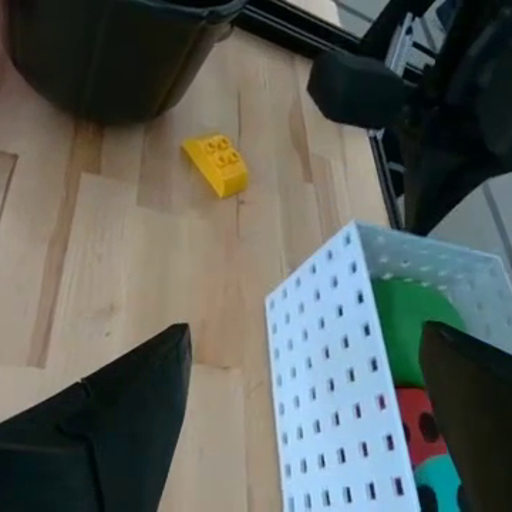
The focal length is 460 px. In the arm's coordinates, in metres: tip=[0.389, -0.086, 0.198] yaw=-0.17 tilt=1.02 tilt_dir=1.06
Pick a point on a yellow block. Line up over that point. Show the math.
Yellow block: at (215, 162)
Spot straight below the gripper: (116, 470)
Error right in the image ≈ 0.035 m
Error up in the image ≈ 0.244 m
Image right, in the arm's axes = (cos(yaw), sin(yaw)) = (cos(-0.17), sin(-0.17)) = (0.986, -0.169)
Image up, in the arm's axes = (-sin(yaw), cos(yaw)) = (0.169, 0.986)
Move = error right × image right + error up × image up = 0.035 × (0.986, -0.169) + 0.244 × (0.169, 0.986) = (0.076, 0.235) m
Goal = tip + move = (0.389, -0.086) + (0.076, 0.235) = (0.465, 0.149) m
Distance to move = √(0.076² + 0.235²) = 0.247 m
Lined up already (within 0.02 m)? 0.247 ≥ 0.02, so no
